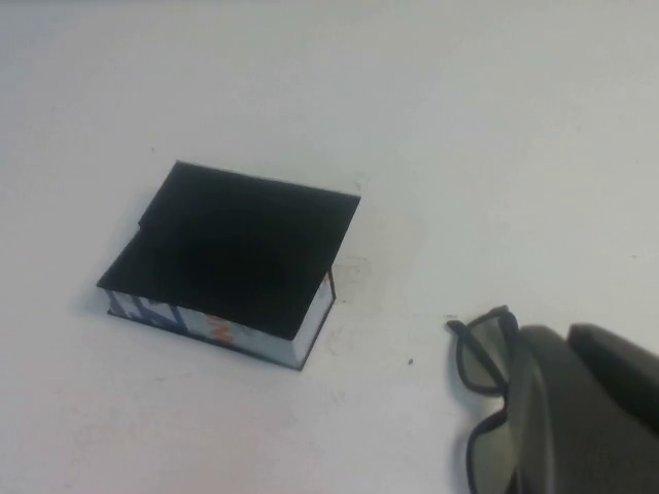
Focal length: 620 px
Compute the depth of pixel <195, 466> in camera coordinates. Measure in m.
around 0.397 metres

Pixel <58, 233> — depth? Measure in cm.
around 54.9 centimetres

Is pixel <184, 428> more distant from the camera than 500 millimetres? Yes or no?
no

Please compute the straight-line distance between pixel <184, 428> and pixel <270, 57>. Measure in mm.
around 431 millimetres

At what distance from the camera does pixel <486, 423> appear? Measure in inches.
around 15.4 inches

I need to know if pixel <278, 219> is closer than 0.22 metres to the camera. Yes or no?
no

